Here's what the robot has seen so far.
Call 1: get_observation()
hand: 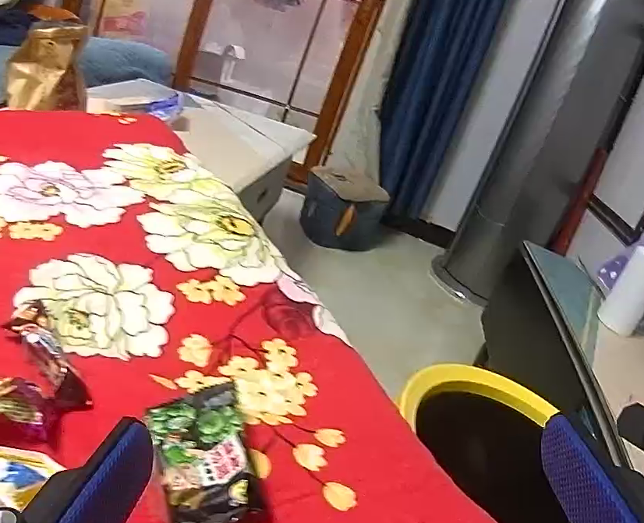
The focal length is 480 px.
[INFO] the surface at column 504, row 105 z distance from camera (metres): 2.0
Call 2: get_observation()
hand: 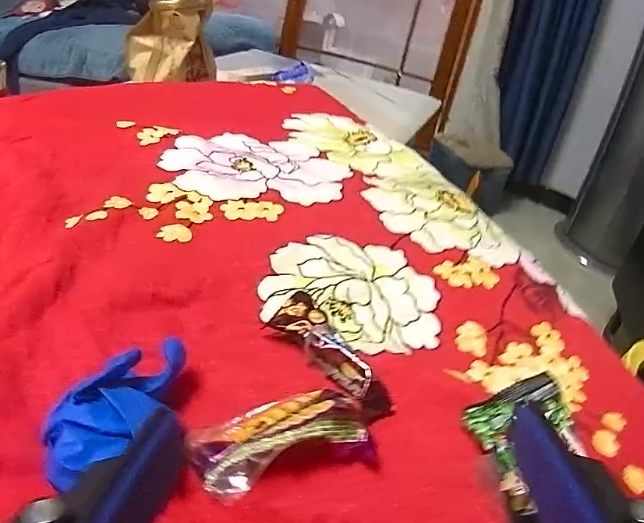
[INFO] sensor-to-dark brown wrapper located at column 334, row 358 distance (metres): 0.2
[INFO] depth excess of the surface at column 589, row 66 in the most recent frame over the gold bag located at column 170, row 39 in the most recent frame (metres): 0.9
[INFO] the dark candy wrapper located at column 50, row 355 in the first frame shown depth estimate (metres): 0.2
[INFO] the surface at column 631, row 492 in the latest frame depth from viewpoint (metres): 0.2
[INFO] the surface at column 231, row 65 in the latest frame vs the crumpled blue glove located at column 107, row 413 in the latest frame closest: crumpled blue glove located at column 107, row 413 in the latest frame
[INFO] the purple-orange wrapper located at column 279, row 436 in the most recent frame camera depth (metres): 0.2
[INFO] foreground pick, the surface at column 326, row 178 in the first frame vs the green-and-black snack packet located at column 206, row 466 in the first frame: green-and-black snack packet located at column 206, row 466 in the first frame
